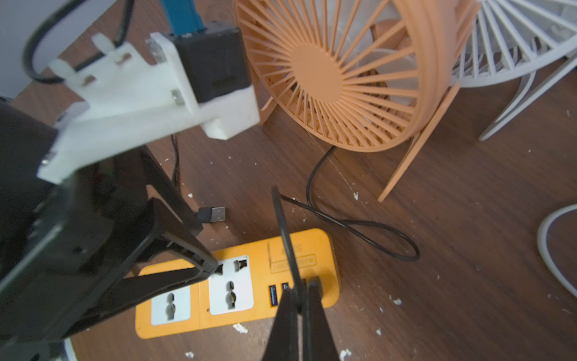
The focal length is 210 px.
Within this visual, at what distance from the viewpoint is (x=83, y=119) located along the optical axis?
87 millimetres

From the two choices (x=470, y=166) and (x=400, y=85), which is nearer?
(x=400, y=85)

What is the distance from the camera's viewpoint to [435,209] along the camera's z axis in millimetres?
169

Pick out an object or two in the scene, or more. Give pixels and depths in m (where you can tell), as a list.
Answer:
- black cable (283, 223)
- power strip (259, 303): 0.149 m

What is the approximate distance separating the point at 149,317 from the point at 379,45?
22.5 centimetres

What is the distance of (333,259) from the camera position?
15.0 centimetres

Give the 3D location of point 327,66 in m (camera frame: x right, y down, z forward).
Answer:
(0.022, -0.059, 0.118)

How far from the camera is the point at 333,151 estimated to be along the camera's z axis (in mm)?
198

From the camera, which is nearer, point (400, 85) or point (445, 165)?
point (400, 85)

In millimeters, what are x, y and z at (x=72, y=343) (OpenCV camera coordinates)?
(-211, 148, 211)

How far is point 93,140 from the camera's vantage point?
3.18 inches

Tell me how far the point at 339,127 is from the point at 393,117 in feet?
0.147

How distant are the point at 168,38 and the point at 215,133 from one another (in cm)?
4.2

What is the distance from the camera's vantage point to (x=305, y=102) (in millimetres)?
156

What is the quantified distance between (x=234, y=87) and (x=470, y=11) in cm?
11.7

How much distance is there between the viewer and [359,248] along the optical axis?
0.571 feet

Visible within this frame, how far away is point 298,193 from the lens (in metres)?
0.197

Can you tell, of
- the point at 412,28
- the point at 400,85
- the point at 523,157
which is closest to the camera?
the point at 412,28
